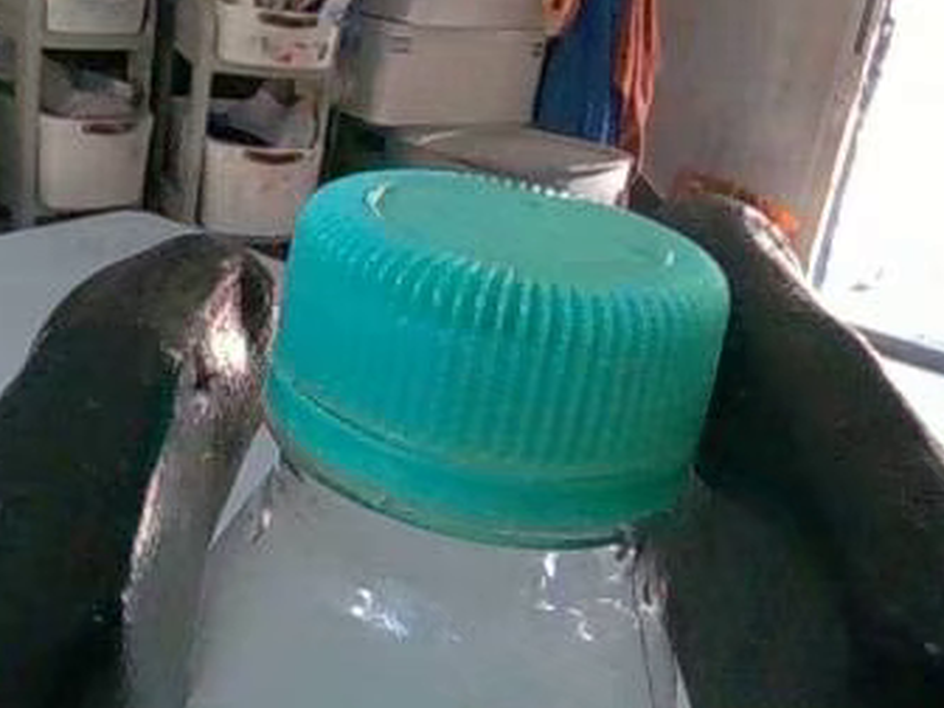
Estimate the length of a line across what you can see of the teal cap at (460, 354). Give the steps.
Actual span ≈ 2.8 cm
Opposite edges: (281, 314), (706, 409)
Span in pixels = √((706 − 281)² + (409 − 314)²) = 435 px
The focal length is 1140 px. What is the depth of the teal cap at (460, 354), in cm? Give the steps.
Depth = focal length × actual span / span in pixels = 1140 × 2.8 / 435 = 7.3 cm
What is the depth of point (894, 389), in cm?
7.0
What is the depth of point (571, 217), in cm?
8.2
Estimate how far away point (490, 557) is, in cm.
7.5
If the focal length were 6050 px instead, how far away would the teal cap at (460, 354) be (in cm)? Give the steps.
Depth = focal length × actual span / span in pixels = 6050 × 2.8 / 435 = 38.9 cm
